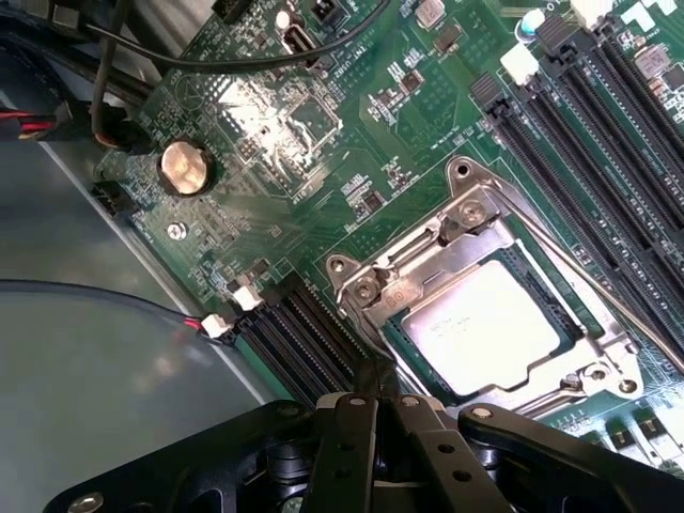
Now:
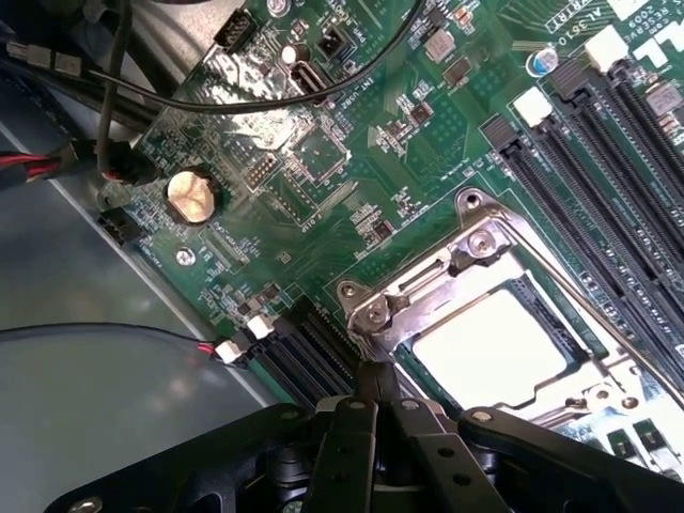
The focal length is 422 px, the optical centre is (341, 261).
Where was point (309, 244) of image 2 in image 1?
[300, 216]
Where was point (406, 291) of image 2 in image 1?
[395, 263]
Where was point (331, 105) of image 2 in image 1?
[324, 74]
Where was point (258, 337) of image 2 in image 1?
[244, 309]
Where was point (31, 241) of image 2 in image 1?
[22, 202]
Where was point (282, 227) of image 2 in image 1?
[274, 199]
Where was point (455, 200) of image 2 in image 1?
[446, 169]
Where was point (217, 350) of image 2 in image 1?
[203, 323]
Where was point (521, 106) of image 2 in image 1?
[508, 63]
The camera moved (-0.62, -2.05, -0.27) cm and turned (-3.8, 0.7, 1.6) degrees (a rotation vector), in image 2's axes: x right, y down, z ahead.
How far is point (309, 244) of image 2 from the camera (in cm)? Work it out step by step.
Match in image 1: (300, 216)
Lens distortion: small
Without the rotation = (300, 216) rotated by (3.8, -0.7, -1.6) degrees = (293, 189)
Shift in y = 189 - 244 = -55 px
Pixels from centre = 189 - 261 = -72 px
Depth = (focal length · move down - pixels from centre · move ahead) / shift = (422 · (-2.05) - (-72) · (-0.27)) / (-55) = (-865.1 - 19.44) / (-55) = -884.54 / (-55) = 16.1 cm
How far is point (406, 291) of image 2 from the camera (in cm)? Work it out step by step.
Match in image 1: (395, 263)
Lens distortion: small
Without the rotation = (395, 263) rotated by (3.8, -0.7, -1.6) degrees = (390, 234)
Shift in y = 234 - 291 = -57 px
Pixels from centre = 234 - 261 = -27 px
Depth = (focal length · move down - pixels from centre · move ahead) / shift = (422 · (-2.05) - (-27) · (-0.27)) / (-57) = (-865.1 - 7.29) / (-57) = -872.39 / (-57) = 15.3 cm
